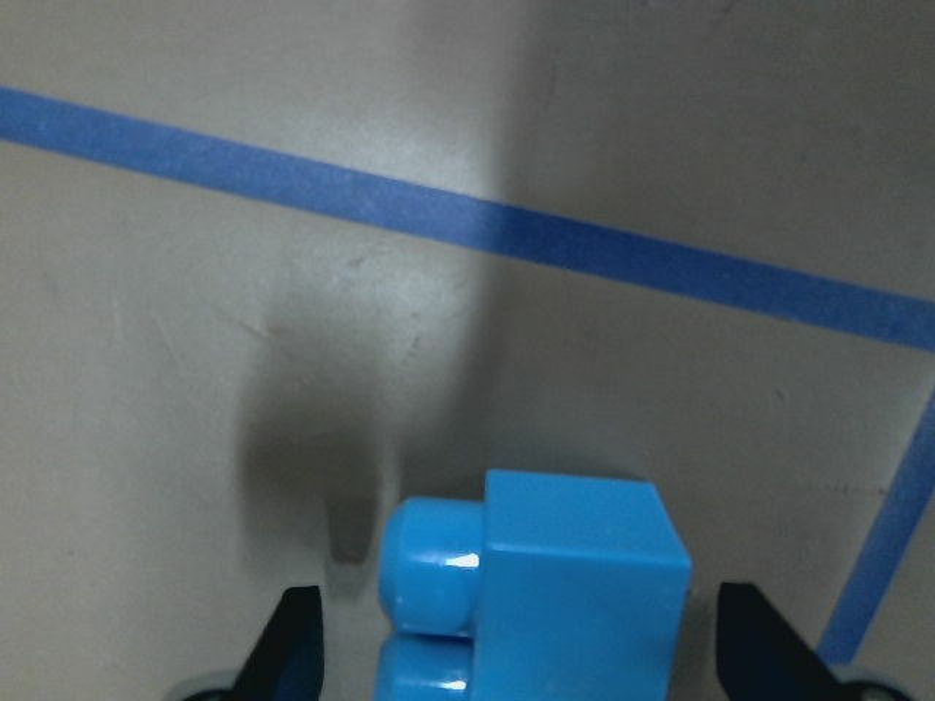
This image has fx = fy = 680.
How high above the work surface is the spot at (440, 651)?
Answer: 0.026 metres.
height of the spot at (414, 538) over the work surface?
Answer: 0.024 metres.
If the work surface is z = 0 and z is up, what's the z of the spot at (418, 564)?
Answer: 0.027 metres.
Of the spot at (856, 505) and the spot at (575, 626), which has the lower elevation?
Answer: The spot at (856, 505).
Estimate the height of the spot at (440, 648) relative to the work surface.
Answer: 0.025 metres.
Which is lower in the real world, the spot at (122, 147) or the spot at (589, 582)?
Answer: The spot at (122, 147).
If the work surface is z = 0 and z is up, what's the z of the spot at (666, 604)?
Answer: 0.033 metres.
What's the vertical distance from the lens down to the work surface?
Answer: 0.139 metres.
